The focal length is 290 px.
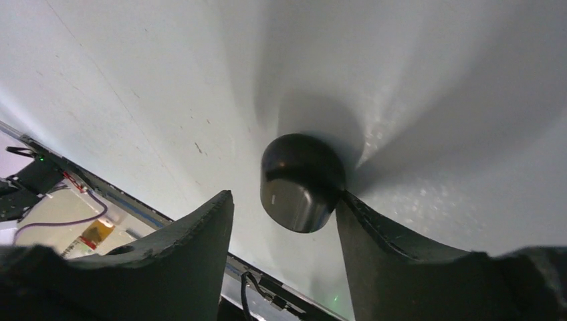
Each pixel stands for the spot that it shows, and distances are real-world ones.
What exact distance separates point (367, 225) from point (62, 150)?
1.860 feet

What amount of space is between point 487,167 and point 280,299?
36.1 cm

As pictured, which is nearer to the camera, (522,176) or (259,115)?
(522,176)

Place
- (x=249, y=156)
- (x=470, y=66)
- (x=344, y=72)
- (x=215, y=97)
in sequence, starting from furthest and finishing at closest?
(x=249, y=156) → (x=215, y=97) → (x=344, y=72) → (x=470, y=66)

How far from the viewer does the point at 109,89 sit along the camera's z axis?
0.668ft

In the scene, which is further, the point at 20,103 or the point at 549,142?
the point at 20,103

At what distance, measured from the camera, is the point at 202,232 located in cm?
9.1

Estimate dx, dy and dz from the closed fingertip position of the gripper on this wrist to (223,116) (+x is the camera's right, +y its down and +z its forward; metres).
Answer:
(-0.032, -0.041, 0.002)

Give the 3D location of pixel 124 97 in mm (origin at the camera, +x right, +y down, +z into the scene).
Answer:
(-113, -45, 200)

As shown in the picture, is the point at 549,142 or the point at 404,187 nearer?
the point at 549,142

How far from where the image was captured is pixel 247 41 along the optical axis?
4.18 inches

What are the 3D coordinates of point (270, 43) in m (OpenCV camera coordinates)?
(-0.005, -0.042, 0.102)

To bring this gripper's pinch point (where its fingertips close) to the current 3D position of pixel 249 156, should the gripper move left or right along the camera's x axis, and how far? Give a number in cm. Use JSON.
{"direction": "left", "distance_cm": 2.1}

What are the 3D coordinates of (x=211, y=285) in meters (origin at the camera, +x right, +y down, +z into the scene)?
(-0.027, 0.044, 0.103)

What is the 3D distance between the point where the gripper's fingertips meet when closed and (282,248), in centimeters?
12.8

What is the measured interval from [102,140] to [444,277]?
348mm

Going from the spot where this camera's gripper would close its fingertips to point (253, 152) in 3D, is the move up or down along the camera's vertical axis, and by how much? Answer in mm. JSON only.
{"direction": "up", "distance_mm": 22}

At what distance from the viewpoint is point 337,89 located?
101 mm

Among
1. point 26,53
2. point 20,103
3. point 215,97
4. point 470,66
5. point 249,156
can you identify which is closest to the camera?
point 470,66

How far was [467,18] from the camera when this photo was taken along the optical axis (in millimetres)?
67

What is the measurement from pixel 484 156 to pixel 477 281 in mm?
60

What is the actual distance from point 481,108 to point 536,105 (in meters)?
0.01

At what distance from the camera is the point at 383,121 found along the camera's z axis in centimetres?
10.1

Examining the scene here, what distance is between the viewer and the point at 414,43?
77 millimetres

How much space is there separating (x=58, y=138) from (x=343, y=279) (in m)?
0.46

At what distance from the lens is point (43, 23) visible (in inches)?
7.12

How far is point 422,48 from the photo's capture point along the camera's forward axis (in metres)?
0.08
